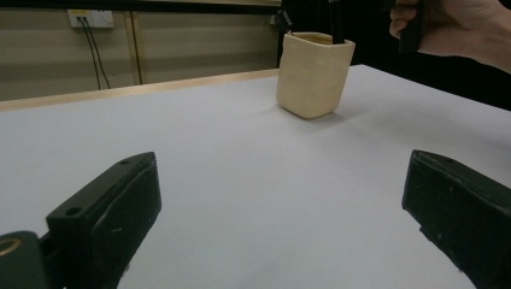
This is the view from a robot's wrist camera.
the cup at pixel (x=313, y=75) width estimate = 96 millimetres
